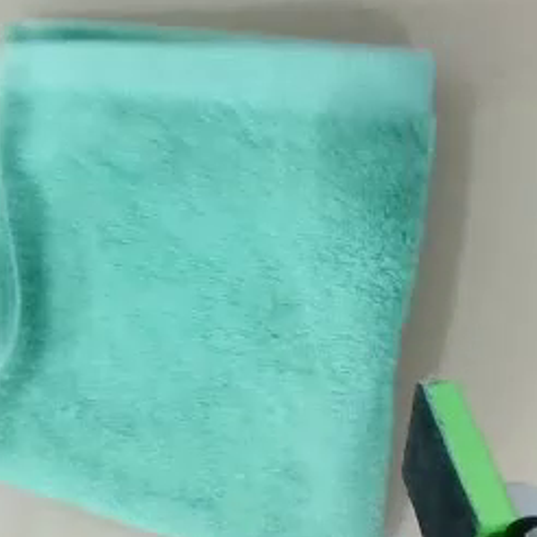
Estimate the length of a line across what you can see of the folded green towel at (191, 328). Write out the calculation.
Physical size ≈ 18.4 cm
Endpoints: (174, 536), (216, 34)
Size in the image = sqrt((216 - 174)^2 + (536 - 34)^2) = 504 px
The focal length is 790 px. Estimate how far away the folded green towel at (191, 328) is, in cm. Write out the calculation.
Depth = focal length * physical size / size in the image = 790 * 18.4 / 504 = 28.8 cm
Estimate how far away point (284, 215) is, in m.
0.253
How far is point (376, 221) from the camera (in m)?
0.236
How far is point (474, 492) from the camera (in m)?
0.101
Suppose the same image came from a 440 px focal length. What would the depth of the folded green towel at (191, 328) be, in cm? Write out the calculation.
Depth = focal length * physical size / size in the image = 440 * 18.4 / 504 = 16.1 cm
